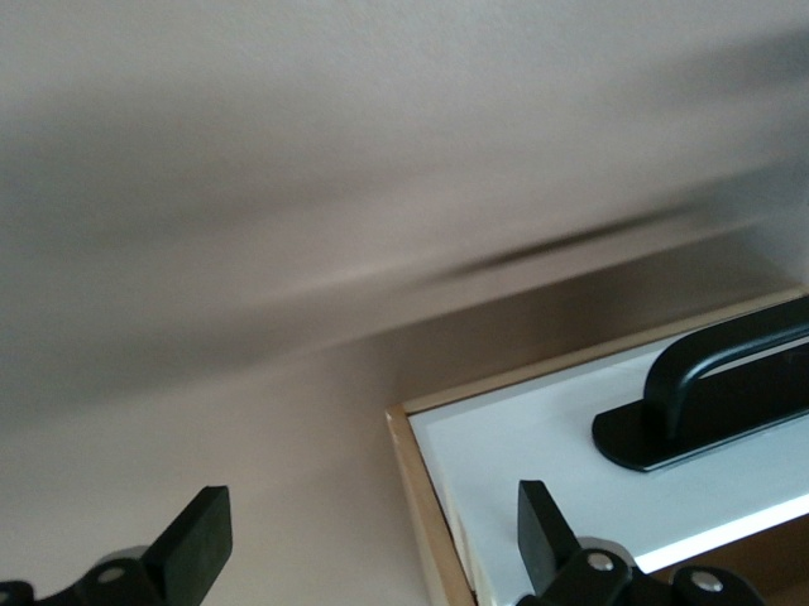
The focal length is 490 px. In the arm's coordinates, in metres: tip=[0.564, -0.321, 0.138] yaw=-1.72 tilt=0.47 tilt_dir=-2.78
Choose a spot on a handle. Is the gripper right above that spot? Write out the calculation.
Handle: pixel (700, 352)
Where the gripper would land: (328, 298)
Offset right in the image ≈ 0.152 m
Offset up in the image ≈ 0.011 m (measured in the arm's xy plane; from this camera angle, the point appears below the landing spot)
Image right, in the arm's axes = (cos(yaw), sin(yaw)) = (cos(-1.72), sin(-1.72)) = (-0.149, -0.989)
Image up, in the arm's axes = (-sin(yaw), cos(yaw)) = (0.989, -0.149)
Move = offset right × image right + offset up × image up = 0.152 × (-0.149, -0.989) + 0.011 × (0.989, -0.149) = (-0.012, -0.152) m
Target = tip + move = (0.564, -0.321) + (-0.012, -0.152) = (0.552, -0.473) m
Distance to move = √((-0.012)² + (-0.152)²) = 0.152 m
Lined up (within 0.02 m)? 0.152 ≥ 0.02, so no
